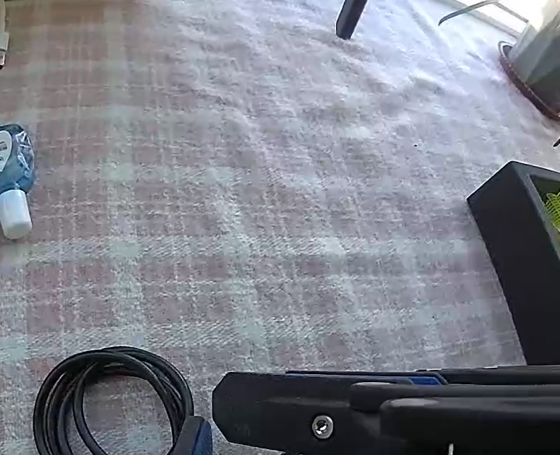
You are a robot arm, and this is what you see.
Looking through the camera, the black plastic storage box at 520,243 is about 239mm away.
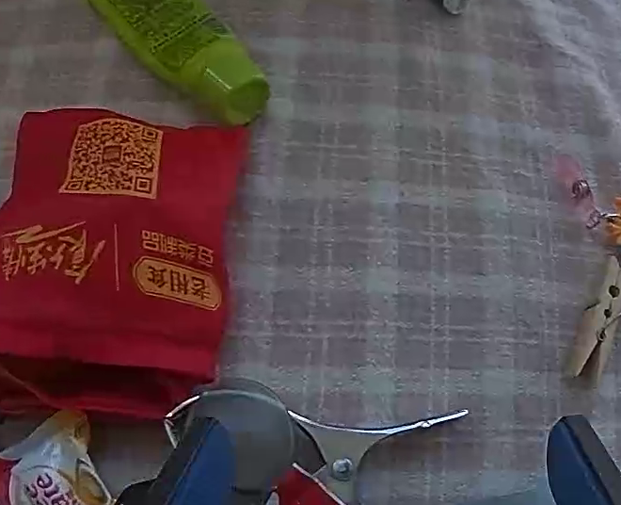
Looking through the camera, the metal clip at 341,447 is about 217mm away.
